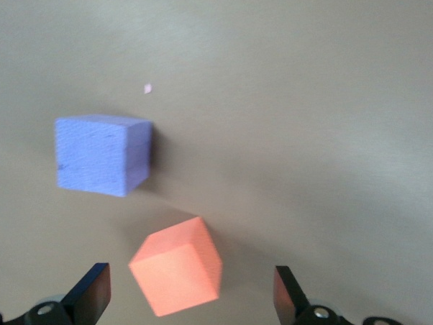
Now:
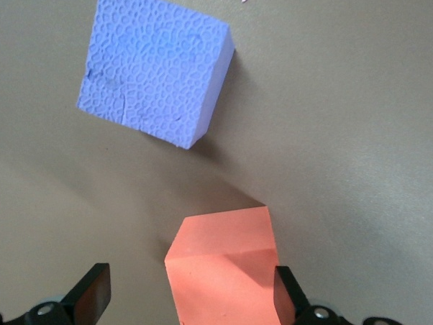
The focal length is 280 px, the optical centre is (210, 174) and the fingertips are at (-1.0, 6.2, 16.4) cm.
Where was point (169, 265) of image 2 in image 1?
[135, 266]
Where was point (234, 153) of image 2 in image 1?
[171, 186]
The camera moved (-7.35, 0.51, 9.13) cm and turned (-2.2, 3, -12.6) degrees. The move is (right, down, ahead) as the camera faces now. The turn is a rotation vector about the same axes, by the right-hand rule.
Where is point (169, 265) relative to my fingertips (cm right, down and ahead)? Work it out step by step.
Same point in image 1: (135, 266)
Lens distortion: small
Corrected for the turn = (135, 266) rotated by (2.2, -3, 12.6) degrees = (103, 236)
Disparity in x = 103 - 169 = -66 px
Pixels from centre = 103 - 210 = -107 px
Depth = (focal length * move right - pixels from centre * move ahead) / disparity = (280 * (-7.35) - (-107) * 9.13) / (-66) = (-2058 - (-976.91)) / (-66) = -1081.09 / (-66) = 16.4 cm
Right of the camera = (x - centre x) * depth / focal length = (169 - 210) * 16.4 / 280 = -2.4 cm
Down from the camera = (y - centre y) * depth / focal length = (265 - 174) * 16.4 / 280 = 5.3 cm
From the fingertips = (right, down, depth) - fingertips = (-2.4, 5.3, 16.4) - (-1.0, 6.2, 16.4) = (-1.4, -0.9, 0.0) cm
Is that point where the fingertips would close? yes
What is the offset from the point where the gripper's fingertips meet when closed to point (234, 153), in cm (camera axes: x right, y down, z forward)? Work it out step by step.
Same point in image 1: (171, 186)
Lens distortion: small
Corrected for the turn = (171, 186) rotated by (2.2, -3, 12.6) degrees = (156, 165)
Disparity in x = 156 - 234 = -78 px
Pixels from centre = 156 - 210 = -54 px
Depth = (focal length * move right - pixels from centre * move ahead) / disparity = (280 * (-7.35) - (-54) * 9.13) / (-78) = (-2058 - (-493.02)) / (-78) = -1564.98 / (-78) = 20.1 cm
Right of the camera = (x - centre x) * depth / focal length = (234 - 210) * 20.1 / 280 = 1.7 cm
Down from the camera = (y - centre y) * depth / focal length = (153 - 174) * 20.1 / 280 = -1.5 cm
From the fingertips = (right, down, depth) - fingertips = (1.7, -1.5, 20.1) - (-1.0, 6.2, 16.4) = (2.7, -7.7, 3.7) cm
Is that point where the fingertips would close? no
